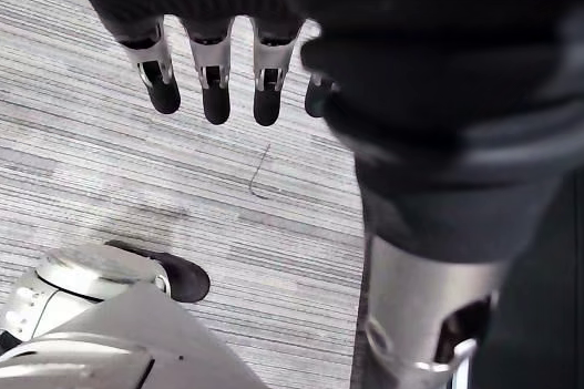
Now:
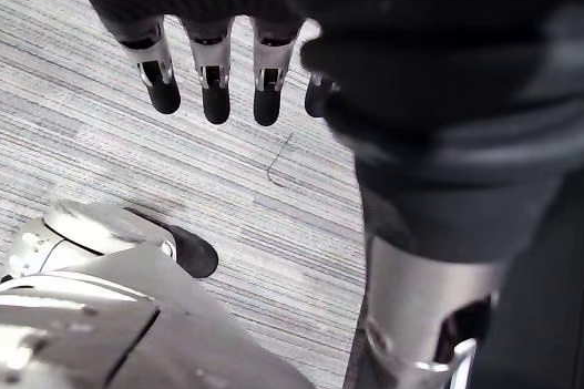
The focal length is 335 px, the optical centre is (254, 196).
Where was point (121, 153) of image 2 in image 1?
[100, 187]
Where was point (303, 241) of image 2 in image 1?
[292, 250]
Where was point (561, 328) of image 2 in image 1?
[556, 306]
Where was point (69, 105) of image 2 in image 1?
[42, 146]
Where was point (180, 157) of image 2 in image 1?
[160, 183]
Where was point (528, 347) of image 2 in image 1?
[526, 329]
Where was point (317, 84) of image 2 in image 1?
on the gripper
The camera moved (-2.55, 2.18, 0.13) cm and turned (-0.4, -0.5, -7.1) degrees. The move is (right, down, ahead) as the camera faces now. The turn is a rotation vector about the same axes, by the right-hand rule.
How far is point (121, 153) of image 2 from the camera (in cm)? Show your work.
Match in image 1: (100, 187)
Lens distortion: small
Without the rotation = (100, 187) rotated by (0.4, 0.5, 7.1) degrees = (106, 166)
Parallax in x = 106 - 121 = -15 px
Pixels from centre = 106 - 254 = -148 px
Depth = (focal length · move right - pixels from centre · move ahead) / parallax = (335 · (-2.55) - (-148) · 0.13) / (-15) = (-854.25 - (-19.24)) / (-15) = -835.01 / (-15) = 55.7 cm
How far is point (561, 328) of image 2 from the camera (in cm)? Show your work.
Match in image 1: (556, 306)
Lens distortion: small
Without the rotation = (556, 306) rotated by (0.4, 0.5, 7.1) degrees = (545, 341)
Parallax in x = 545 - 561 = -16 px
Pixels from centre = 545 - 254 = 291 px
Depth = (focal length · move right - pixels from centre · move ahead) / parallax = (335 · (-2.55) - 291 · 0.13) / (-16) = (-854.25 - 37.83) / (-16) = -892.08 / (-16) = 55.8 cm
